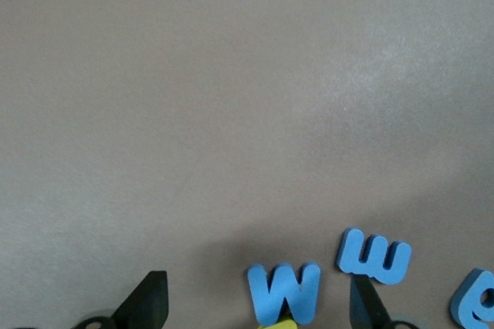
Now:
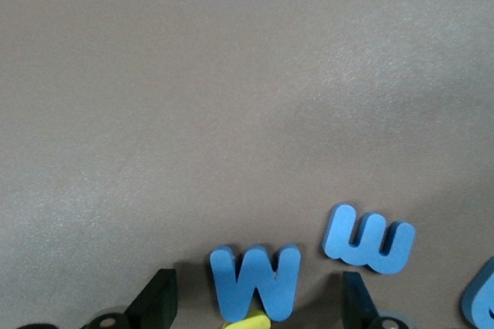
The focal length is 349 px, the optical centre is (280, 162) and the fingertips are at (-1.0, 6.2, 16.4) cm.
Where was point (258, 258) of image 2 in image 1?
[286, 273]
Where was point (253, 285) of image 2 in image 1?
[282, 296]
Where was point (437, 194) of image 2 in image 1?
[428, 219]
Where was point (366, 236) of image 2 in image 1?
[372, 253]
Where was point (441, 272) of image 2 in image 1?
[433, 282]
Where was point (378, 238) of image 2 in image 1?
[382, 255]
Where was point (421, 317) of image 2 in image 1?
[418, 319]
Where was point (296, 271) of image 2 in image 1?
[317, 283]
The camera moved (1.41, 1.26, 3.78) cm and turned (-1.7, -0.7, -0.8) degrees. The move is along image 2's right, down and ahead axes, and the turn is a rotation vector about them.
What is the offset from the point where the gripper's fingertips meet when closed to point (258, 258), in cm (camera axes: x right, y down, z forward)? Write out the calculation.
Same point in image 1: (286, 273)
Lens distortion: small
Without the rotation = (286, 273) rotated by (1.7, 0.7, 0.8) degrees = (289, 262)
Shift in x = 289 - 258 = 31 px
Pixels from centre = 289 - 280 = 9 px
Depth = (focal length · move right - pixels from centre · move ahead) / shift = (349 · 1.41 - 9 · 3.78) / 31 = (492.09 - 34.02) / 31 = 458.07 / 31 = 14.8 cm
Right of the camera = (x - centre x) · depth / focal length = (258 - 280) · 14.8 / 349 = -0.9 cm
Down from the camera = (y - centre y) · depth / focal length = (258 - 162) · 14.8 / 349 = 4.1 cm
Offset = (right, down, depth) - fingertips = (-0.9, 4.1, 14.8) - (-1.0, 6.2, 16.4) = (0.1, -2.1, -1.6) cm
Would closing now pinch that exact spot? no
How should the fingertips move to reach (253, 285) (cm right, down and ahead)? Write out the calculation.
Same point in image 1: (282, 296)
Lens distortion: small
Without the rotation = (282, 296) rotated by (1.7, 0.7, 0.8) degrees = (284, 284)
Shift in x = 284 - 253 = 31 px
Pixels from centre = 284 - 280 = 4 px
Depth = (focal length · move right - pixels from centre · move ahead) / shift = (349 · 1.41 - 4 · 3.78) / 31 = (492.09 - 15.12) / 31 = 476.97 / 31 = 15.4 cm
Right of the camera = (x - centre x) · depth / focal length = (253 - 280) · 15.4 / 349 = -1.2 cm
Down from the camera = (y - centre y) · depth / focal length = (285 - 162) · 15.4 / 349 = 5.4 cm
Offset = (right, down, depth) - fingertips = (-1.2, 5.4, 15.4) - (-1.0, 6.2, 16.4) = (-0.2, -0.8, -1.0) cm
Would closing now pinch that exact spot? yes
